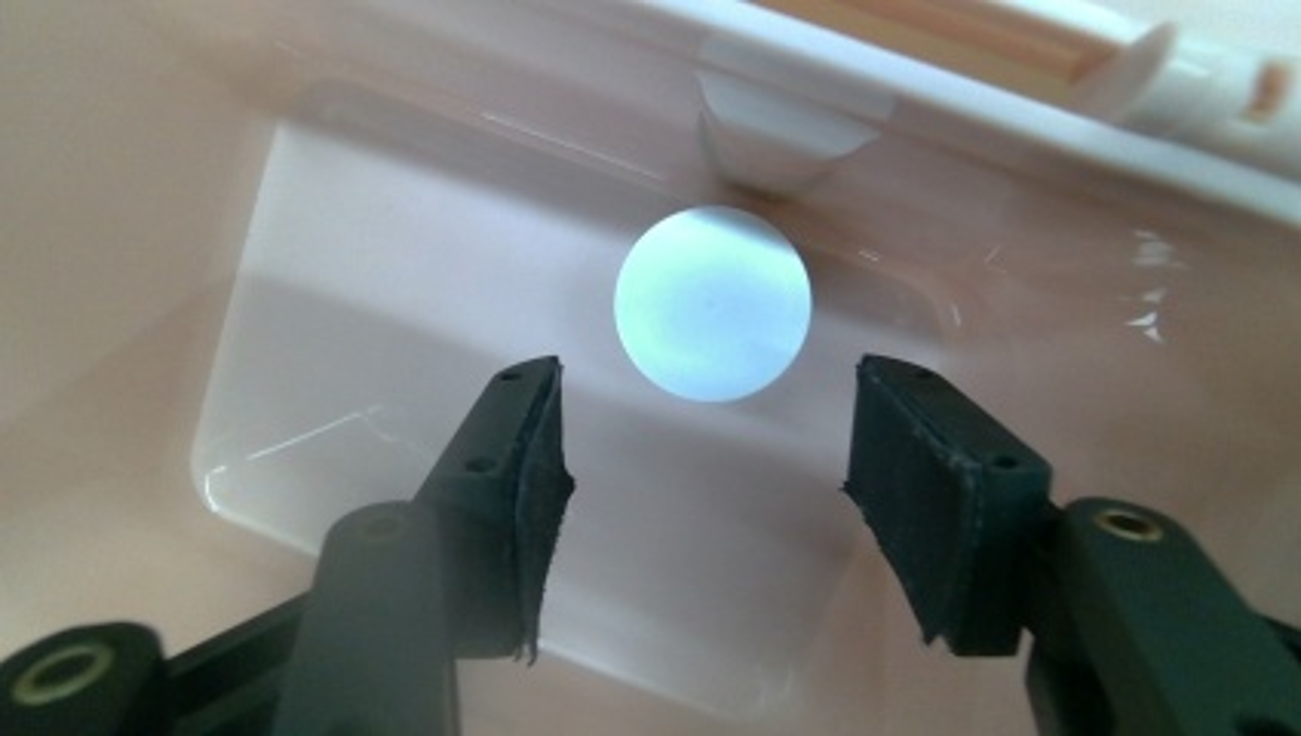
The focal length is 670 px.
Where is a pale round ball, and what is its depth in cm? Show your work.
Location: (710, 305)
Opposite edges: (615, 303), (811, 303)
Span in pixels = 811 - 615 = 196 px
Physical span ≈ 4.0 cm
Depth = focal length * physical span / span in pixels = 670 * 4.0 / 196 = 13.7 cm
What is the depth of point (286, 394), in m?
0.207
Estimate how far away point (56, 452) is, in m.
0.170
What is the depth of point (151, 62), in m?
0.161
